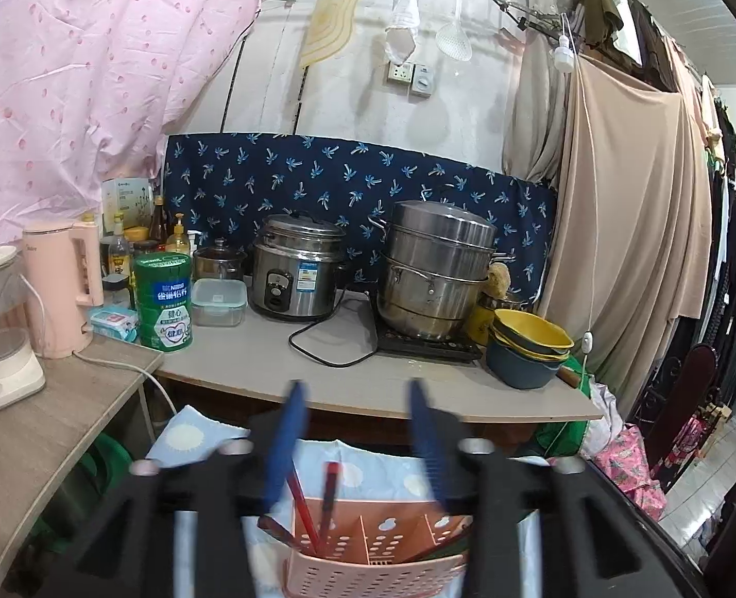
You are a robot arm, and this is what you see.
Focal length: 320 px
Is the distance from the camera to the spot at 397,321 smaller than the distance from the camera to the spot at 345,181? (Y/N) Y
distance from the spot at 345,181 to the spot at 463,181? 40.2 centimeters
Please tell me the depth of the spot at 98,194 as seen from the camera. 65.0 centimeters
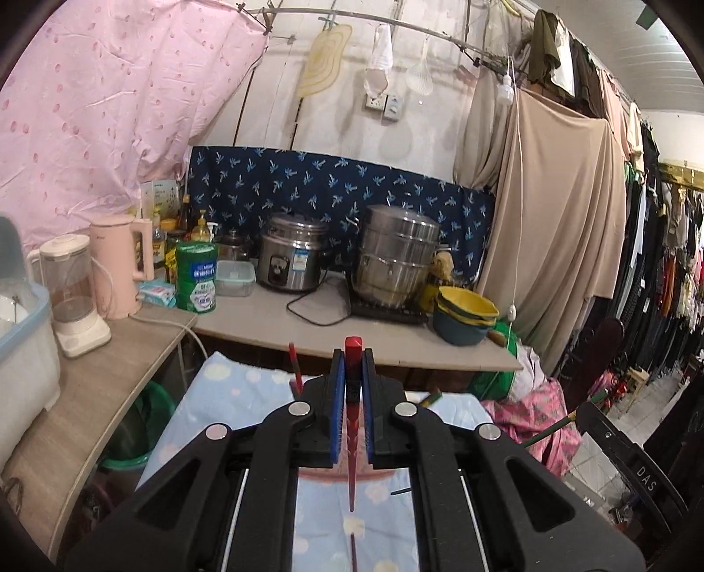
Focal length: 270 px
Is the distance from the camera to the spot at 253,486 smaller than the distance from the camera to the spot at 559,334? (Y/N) Y
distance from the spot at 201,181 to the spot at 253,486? 130.2 centimeters
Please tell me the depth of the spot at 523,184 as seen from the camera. 98.5 centimeters
